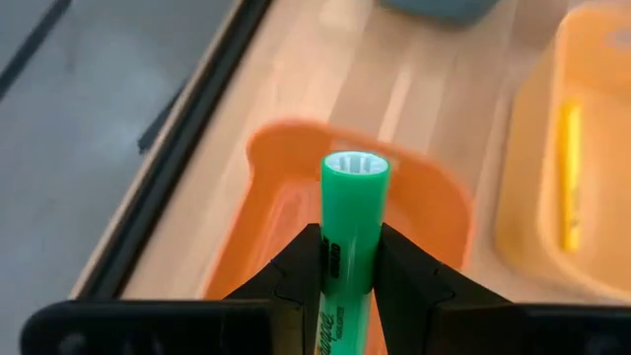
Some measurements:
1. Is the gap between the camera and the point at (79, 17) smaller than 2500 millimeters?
yep
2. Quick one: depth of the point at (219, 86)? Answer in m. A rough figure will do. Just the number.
0.29
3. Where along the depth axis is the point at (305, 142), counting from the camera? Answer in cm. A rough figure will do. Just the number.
21
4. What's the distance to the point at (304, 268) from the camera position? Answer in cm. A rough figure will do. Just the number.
7
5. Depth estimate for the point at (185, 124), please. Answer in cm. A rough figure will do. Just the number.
27
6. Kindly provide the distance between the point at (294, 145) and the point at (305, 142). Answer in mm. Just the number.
10
